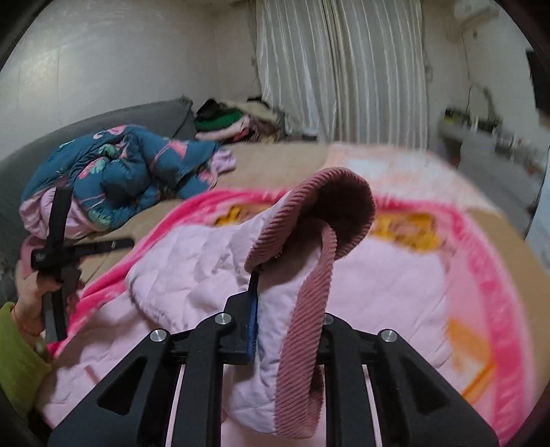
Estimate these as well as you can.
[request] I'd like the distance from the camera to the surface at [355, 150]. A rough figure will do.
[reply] 1.2 m
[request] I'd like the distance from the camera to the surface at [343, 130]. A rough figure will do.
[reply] 2.2 m
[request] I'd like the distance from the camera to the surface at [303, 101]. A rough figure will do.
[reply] 2.3 m
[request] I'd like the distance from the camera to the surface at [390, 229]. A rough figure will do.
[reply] 0.4 m
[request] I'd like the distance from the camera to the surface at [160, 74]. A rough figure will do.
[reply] 1.5 m
